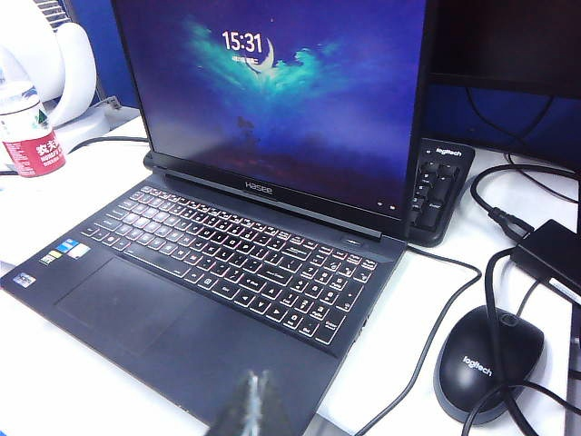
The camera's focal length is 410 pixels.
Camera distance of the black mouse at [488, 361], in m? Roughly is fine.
0.29
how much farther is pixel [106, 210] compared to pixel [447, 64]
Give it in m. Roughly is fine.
0.09
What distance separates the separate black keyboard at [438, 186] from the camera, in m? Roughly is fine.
0.47
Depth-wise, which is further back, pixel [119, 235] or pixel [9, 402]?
pixel [119, 235]
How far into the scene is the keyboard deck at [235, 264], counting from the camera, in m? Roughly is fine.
0.42
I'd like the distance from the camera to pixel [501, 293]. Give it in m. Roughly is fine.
0.39
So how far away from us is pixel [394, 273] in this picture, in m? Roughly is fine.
0.41
